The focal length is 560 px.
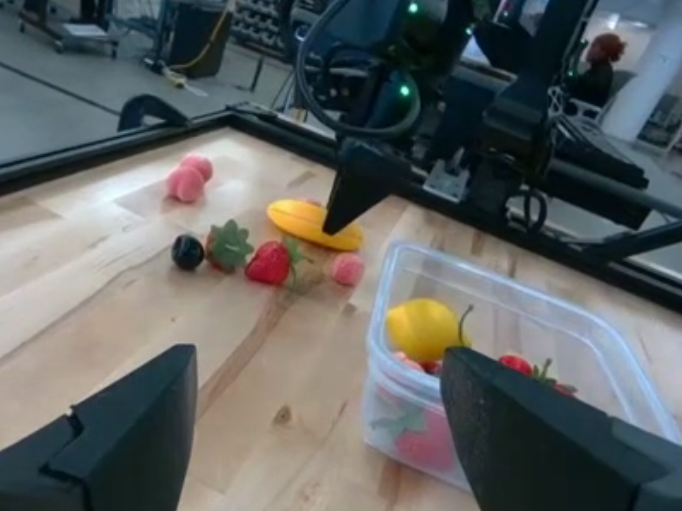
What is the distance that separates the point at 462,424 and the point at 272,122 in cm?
81.0

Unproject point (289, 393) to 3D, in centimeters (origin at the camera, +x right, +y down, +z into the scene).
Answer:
(-3.3, 8.7, 34.5)

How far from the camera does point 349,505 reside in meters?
0.285

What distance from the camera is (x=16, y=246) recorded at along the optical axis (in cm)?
37.8

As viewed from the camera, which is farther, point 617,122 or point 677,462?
point 617,122

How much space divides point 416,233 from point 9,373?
1.679 feet

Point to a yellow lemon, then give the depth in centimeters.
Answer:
(421,328), 39.3 centimeters

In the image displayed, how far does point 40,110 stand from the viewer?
8.373 feet

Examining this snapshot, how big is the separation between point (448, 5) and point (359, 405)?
0.281m

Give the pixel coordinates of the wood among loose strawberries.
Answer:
(127, 363)

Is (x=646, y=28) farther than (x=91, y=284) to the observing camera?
Yes

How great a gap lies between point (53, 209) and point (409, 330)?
308mm

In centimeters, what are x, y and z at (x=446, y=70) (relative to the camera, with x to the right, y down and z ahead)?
(7.7, -13.7, 42.8)

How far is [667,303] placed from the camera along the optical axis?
2.507 feet

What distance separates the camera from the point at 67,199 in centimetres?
46.7

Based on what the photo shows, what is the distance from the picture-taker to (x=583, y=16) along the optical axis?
0.625 meters

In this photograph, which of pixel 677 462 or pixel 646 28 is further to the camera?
pixel 646 28

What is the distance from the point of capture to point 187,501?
249 millimetres

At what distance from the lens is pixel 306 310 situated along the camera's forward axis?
44.1 centimetres

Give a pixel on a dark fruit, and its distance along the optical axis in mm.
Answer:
[188,252], 422 mm
